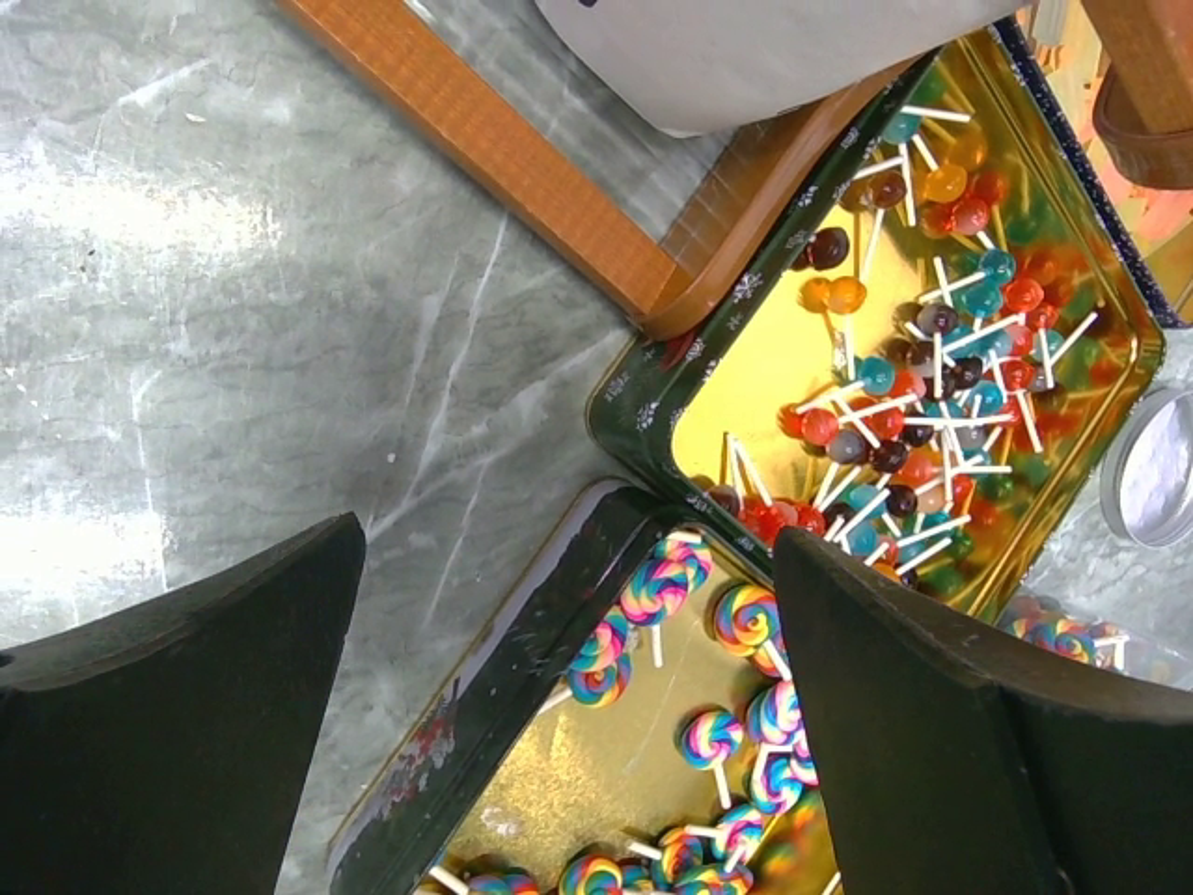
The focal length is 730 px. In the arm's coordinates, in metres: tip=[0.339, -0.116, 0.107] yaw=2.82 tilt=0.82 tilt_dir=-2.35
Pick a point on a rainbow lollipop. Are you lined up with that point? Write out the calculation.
Rainbow lollipop: pixel (714, 735)
Where the gripper would land, going straight down: (450, 463)
Error right in the image ≈ 0.101 m
Error up in the image ≈ -0.115 m
Image right, in the arm's axes = (cos(yaw), sin(yaw)) = (cos(2.82), sin(2.82)) = (-0.949, 0.316)
Image up, in the arm's axes = (-sin(yaw), cos(yaw)) = (-0.316, -0.949)
Move = error right × image right + error up × image up = 0.101 × (-0.949, 0.316) + (-0.115) × (-0.316, -0.949) = (-0.060, 0.141) m
New position = tip + move = (0.339, -0.116) + (-0.060, 0.141) = (0.279, 0.025) m
Length of the move = √((-0.060)² + 0.141²) = 0.153 m
Lined up (within 0.02 m)? 0.153 ≥ 0.02, so no
